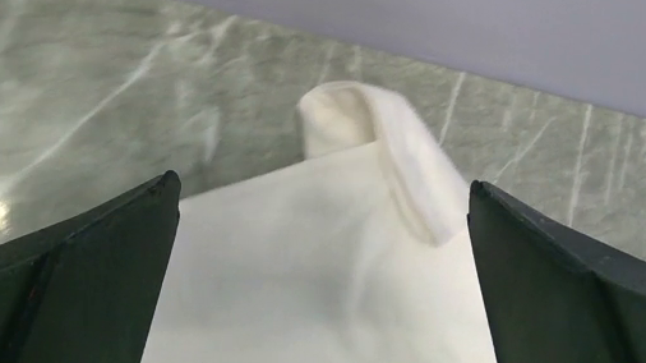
Input: Hey, is the white t-shirt @ x=321, y=306 within 9 cm of your fingertips right now?
A. Yes
B. No
Output: B. No
